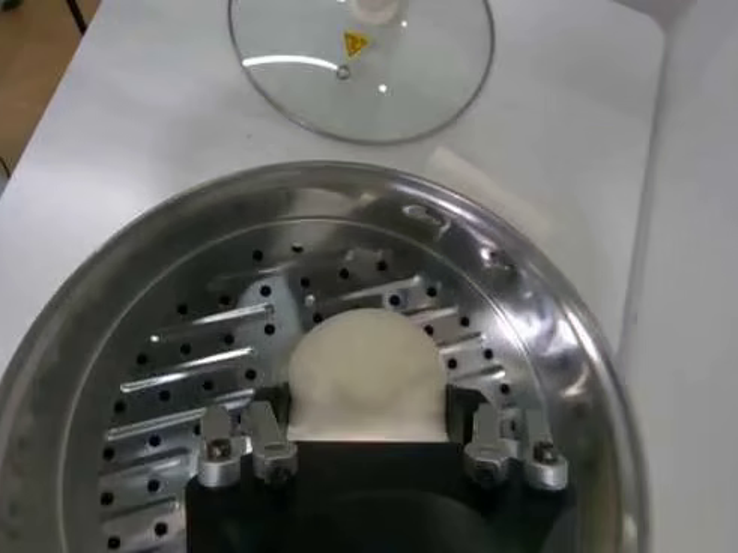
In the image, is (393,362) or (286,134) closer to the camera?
(393,362)

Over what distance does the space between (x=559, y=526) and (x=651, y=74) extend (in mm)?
602

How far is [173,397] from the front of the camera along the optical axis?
0.27 metres

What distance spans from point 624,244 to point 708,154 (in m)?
0.11

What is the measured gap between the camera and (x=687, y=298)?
444 millimetres

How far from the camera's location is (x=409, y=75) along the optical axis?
1.671ft

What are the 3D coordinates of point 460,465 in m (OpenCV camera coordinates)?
(0.028, 0.058, 0.153)

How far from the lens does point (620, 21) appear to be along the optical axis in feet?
1.93

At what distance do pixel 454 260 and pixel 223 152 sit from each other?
0.27 meters

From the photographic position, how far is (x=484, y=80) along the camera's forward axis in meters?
0.53

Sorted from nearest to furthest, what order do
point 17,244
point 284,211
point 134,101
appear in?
1. point 284,211
2. point 17,244
3. point 134,101

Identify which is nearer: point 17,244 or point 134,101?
point 17,244

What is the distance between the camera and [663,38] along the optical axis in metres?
0.59

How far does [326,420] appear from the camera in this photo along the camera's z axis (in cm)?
21.6

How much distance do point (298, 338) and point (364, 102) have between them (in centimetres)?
29.6

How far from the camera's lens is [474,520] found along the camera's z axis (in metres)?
0.13

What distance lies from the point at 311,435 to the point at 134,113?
387 mm

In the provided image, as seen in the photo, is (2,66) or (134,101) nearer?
(134,101)

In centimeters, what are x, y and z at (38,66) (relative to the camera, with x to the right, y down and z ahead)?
(-85.9, -54.4, 122.2)

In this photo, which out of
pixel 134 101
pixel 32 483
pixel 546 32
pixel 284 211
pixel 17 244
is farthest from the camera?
pixel 546 32

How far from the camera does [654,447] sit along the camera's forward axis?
42.5 cm

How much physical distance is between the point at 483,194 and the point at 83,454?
16.09 inches

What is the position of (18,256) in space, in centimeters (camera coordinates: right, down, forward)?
(-30.6, -1.8, 40.9)
